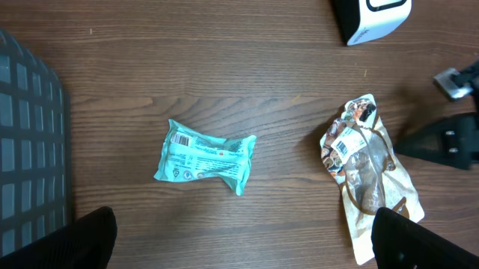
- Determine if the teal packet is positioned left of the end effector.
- yes
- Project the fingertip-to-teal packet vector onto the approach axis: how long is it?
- roughly 21.0 centimetres
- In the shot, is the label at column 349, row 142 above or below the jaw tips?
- above
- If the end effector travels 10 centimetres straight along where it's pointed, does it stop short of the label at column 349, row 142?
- yes
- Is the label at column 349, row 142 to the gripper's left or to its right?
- right
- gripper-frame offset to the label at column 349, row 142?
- right: 16.3 centimetres, down: 9.6 centimetres, forward: 24.9 centimetres
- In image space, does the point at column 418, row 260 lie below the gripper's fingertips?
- yes
